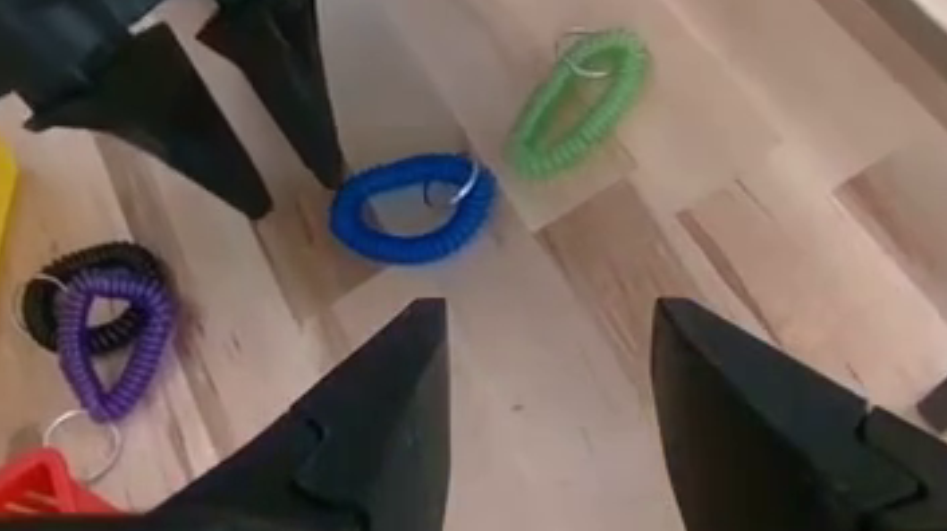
1. Looking from the camera, on which side of the blue coil at (441,167) would you find the green coil at (607,49), left or right?
right
2. Dragging a cursor across the photo from the right edge to the left edge, which would it pass first, the purple coil at (100,285) or the green coil at (607,49)?
the green coil
3. Which way do you tap the purple coil at (100,285), right or left in this view, to open the gap between it and the blue coil at (441,167)?
left
